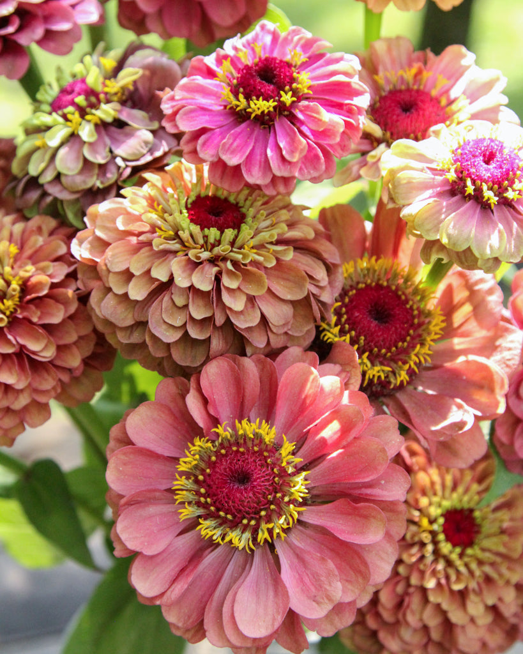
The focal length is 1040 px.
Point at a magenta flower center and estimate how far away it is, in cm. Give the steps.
Location: (241, 485)
Edges: (177, 479), (308, 493)
Apparent size = sqrt((308 - 177)^2 + (493 - 479)^2) = 132 px
Actual size ≈ 3.3 cm
Distance from the camera = focal length * actual size / apparent size = 1040 * 3.3 / 132 = 26.0 cm
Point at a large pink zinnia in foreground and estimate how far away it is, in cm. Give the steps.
Location: (269, 109)
Edges: (165, 125), (367, 96)
Apparent size = sqrt((367 - 165)^2 + (125 - 96)^2) = 204 px
Actual size ≈ 5.1 cm
Distance from the camera = focal length * actual size / apparent size = 1040 * 5.1 / 204 = 26.0 cm
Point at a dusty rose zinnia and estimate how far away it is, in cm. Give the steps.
Location: (255, 499)
Edges: (109, 484), (402, 513)
Apparent size = sqrt((402 - 109)^2 + (513 - 484)^2) = 294 px
Actual size ≈ 7.3 cm
Distance from the camera = focal length * actual size / apparent size = 1040 * 7.3 / 294 = 25.8 cm
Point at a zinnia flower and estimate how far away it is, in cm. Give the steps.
Location: (204, 270)
Edges: (75, 254), (341, 280)
Apparent size = sqrt((341 - 75)^2 + (280 - 254)^2) = 267 px
Actual size ≈ 6.7 cm
Distance from the camera = focal length * actual size / apparent size = 1040 * 6.7 / 267 = 26.1 cm
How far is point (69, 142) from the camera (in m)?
0.290
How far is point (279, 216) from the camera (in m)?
0.269
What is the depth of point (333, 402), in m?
0.253
